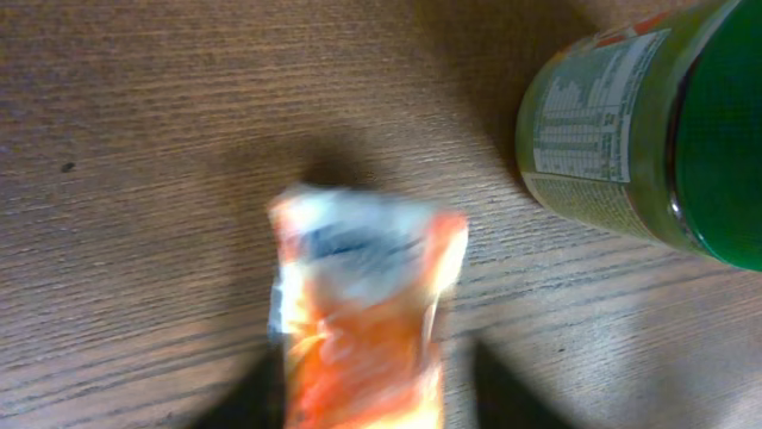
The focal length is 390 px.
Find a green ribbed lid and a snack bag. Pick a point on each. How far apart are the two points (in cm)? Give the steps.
Green ribbed lid: pixel (718, 160), depth ≈ 7.3 cm
Snack bag: pixel (372, 246), depth ≈ 10.5 cm
Difference in the image plane ≈ 7.0 cm
Depth difference = 10.5 - 7.3 = 3.2 cm
Distance = sqrt(difference in the image plane^2 + depth difference^2) = sqrt(7.0^2 + 3.2^2) = 7.7 cm
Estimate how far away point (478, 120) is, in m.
0.139
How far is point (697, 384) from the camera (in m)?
0.199
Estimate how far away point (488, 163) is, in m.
0.144
